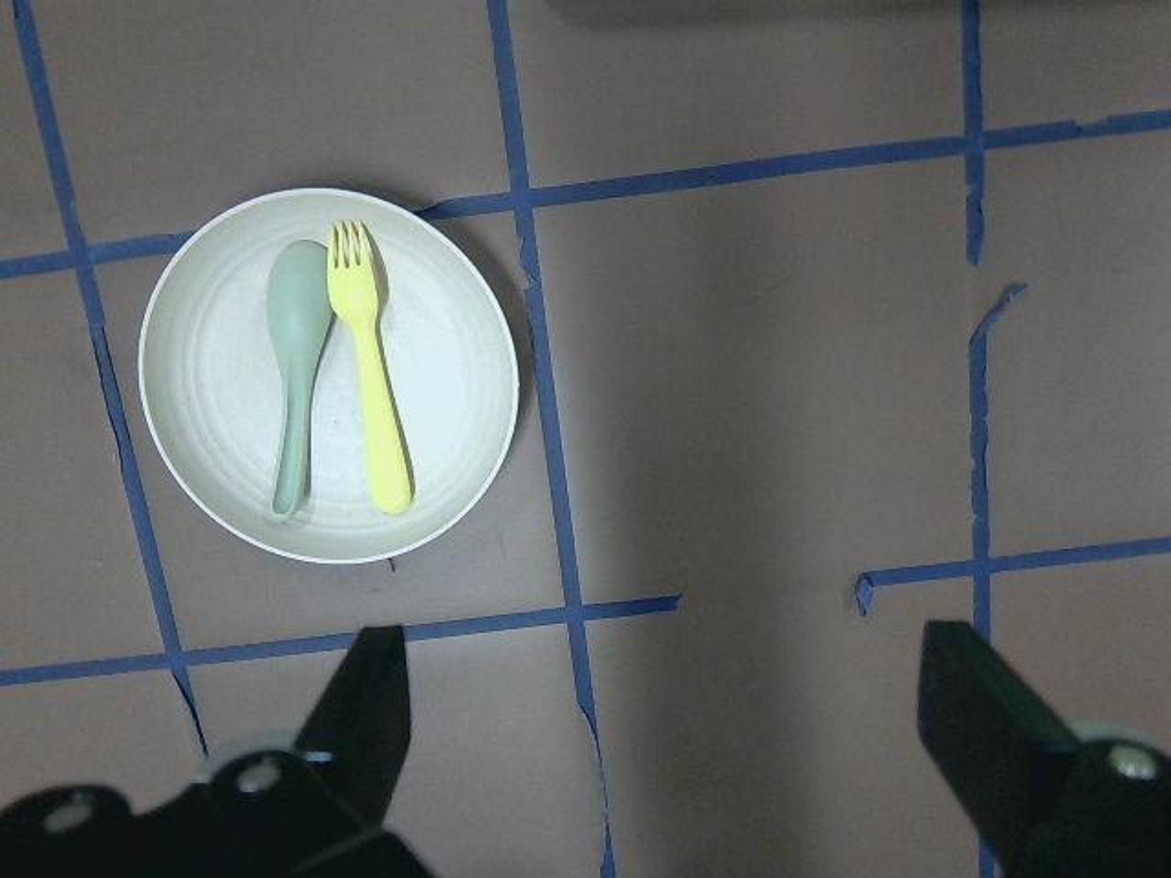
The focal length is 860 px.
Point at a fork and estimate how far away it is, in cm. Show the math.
Pixel: (352, 251)
Opposite edges: (342, 222), (390, 512)
Apparent size = √((390 - 342)² + (512 - 222)²) = 294 px
True size ≈ 15.9 cm
Distance = focal length · true size / apparent size = 860 · 15.9 / 294 = 46.5 cm
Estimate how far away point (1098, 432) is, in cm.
48.1
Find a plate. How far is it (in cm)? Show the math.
Pixel: (209, 379)
Opposite edges: (139, 375), (516, 375)
Apparent size = 516 - 139 = 377 px
True size ≈ 19.7 cm
Distance = focal length · true size / apparent size = 860 · 19.7 / 377 = 44.9 cm
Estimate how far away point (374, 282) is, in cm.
44.9
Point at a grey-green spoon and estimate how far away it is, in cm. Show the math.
Pixel: (299, 310)
Opposite edges: (300, 242), (300, 500)
Apparent size = 500 - 242 = 258 px
True size ≈ 14.2 cm
Distance = focal length · true size / apparent size = 860 · 14.2 / 258 = 47.3 cm
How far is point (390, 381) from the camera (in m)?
0.473
